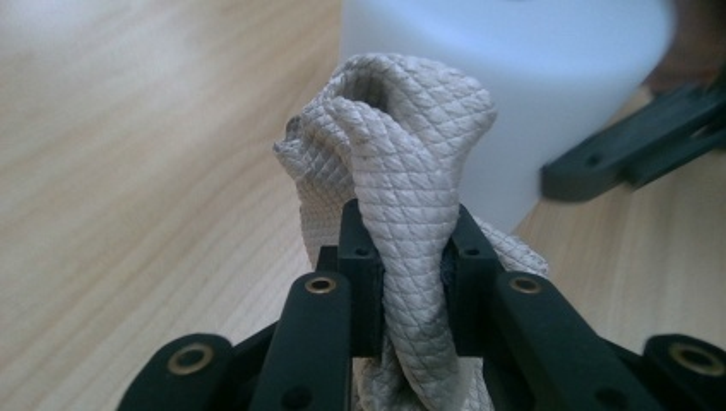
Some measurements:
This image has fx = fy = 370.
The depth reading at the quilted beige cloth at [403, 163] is 3.2 in.
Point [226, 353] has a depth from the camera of 2.3 in.
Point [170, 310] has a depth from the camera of 6.1 in.
